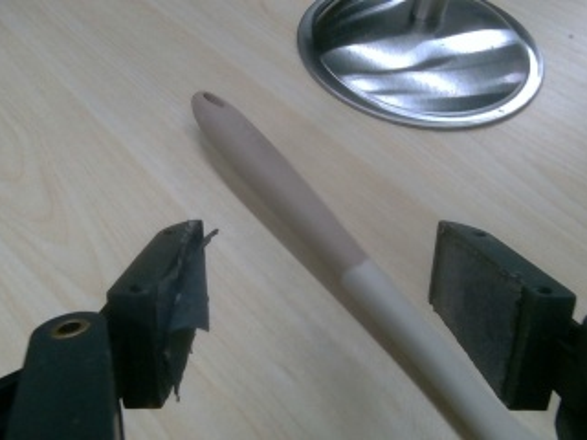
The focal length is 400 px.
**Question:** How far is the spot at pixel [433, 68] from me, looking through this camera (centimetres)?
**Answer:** The camera is 22.9 cm from the spot at pixel [433, 68].

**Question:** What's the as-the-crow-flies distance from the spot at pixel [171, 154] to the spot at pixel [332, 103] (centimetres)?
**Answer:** That's roughly 9.0 cm.

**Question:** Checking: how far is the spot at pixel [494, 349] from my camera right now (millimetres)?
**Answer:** Estimated at 78 mm.

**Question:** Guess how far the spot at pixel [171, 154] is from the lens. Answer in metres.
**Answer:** 0.193 m, roughly.

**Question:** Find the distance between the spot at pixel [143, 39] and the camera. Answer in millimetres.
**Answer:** Maybe 241 mm.

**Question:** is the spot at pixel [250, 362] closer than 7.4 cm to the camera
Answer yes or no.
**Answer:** no

